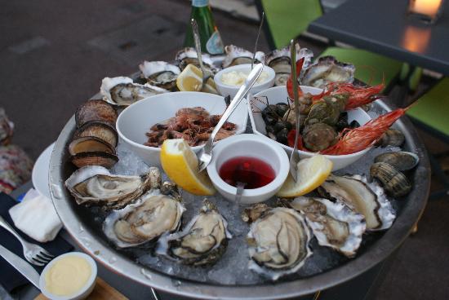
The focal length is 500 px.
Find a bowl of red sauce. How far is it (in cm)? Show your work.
Location: (248, 168)
Edges: (208, 165), (288, 169)
Span in pixels = sqrt((288 - 208)^2 + (169 - 165)^2) = 80 px
Actual span ≈ 8.2 cm
Depth = focal length * actual span / span in pixels = 500 * 8.2 / 80 = 51.2 cm
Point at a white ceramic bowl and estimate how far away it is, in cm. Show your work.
Location: (165, 111)
Edges: (117, 130), (245, 99)
Span in pixels = sqrt((245 - 117)^2 + (130 - 99)^2) = 132 px
Actual span ≈ 15.3 cm
Depth = focal length * actual span / span in pixels = 500 * 15.3 / 132 = 58.0 cm
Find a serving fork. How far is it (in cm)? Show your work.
Location: (228, 111)
Edges: (198, 167), (260, 63)
Span in pixels = sqrt((260 - 198)^2 + (167 - 63)^2) = 121 px
Actual span ≈ 12.8 cm
Depth = focal length * actual span / span in pixels = 500 * 12.8 / 121 = 52.9 cm
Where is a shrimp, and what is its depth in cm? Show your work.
Location: (364, 134)
Edges: (322, 153), (408, 108)
Span in pixels = sqrt((408 - 322)^2 + (153 - 108)^2) = 97 px
Actual span ≈ 10.3 cm
Depth = focal length * actual span / span in pixels = 500 * 10.3 / 97 = 53.1 cm
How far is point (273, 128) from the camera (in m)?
0.55
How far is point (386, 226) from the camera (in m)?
0.47
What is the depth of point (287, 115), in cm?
55.3
